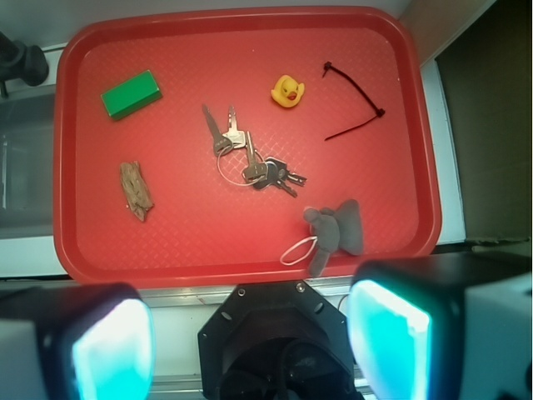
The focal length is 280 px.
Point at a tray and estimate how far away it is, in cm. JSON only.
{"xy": [74, 209], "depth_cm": 27.9}
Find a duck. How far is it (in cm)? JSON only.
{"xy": [289, 90], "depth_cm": 29.1}
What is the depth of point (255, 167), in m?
0.288
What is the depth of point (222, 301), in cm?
28.3
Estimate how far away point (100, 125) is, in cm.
28.8
